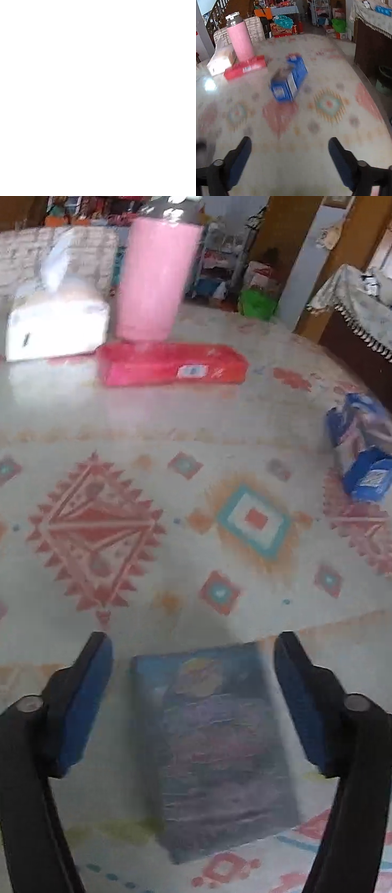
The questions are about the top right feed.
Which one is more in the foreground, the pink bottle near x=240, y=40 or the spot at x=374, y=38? It's the pink bottle near x=240, y=40.
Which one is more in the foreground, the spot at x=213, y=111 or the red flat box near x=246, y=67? It's the spot at x=213, y=111.
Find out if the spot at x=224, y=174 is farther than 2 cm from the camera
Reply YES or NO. YES
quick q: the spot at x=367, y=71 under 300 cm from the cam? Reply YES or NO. YES
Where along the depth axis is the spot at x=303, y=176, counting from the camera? It's about 13.8 cm away.
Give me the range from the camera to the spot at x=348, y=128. About 17.9 cm from the camera.
